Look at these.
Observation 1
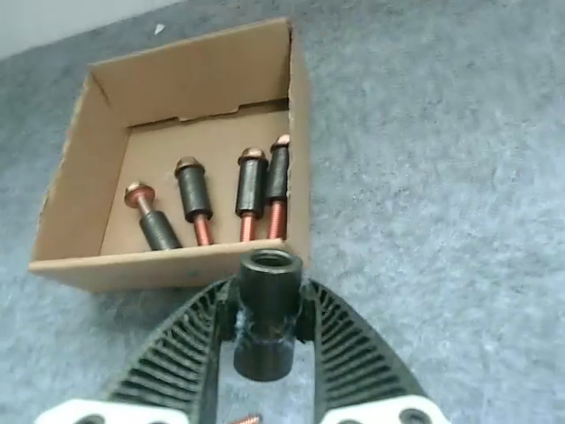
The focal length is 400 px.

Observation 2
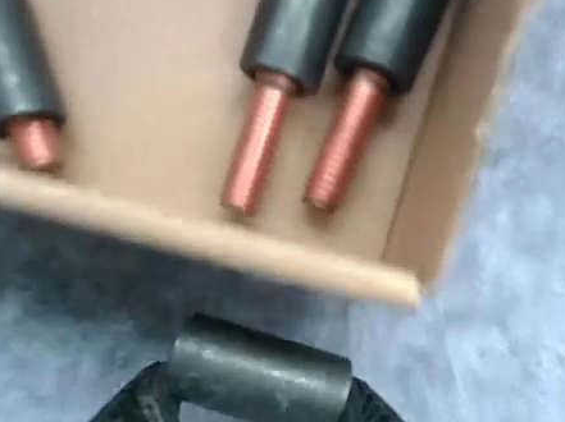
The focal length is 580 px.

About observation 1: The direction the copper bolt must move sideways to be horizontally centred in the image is right.
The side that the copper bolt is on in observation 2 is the right.
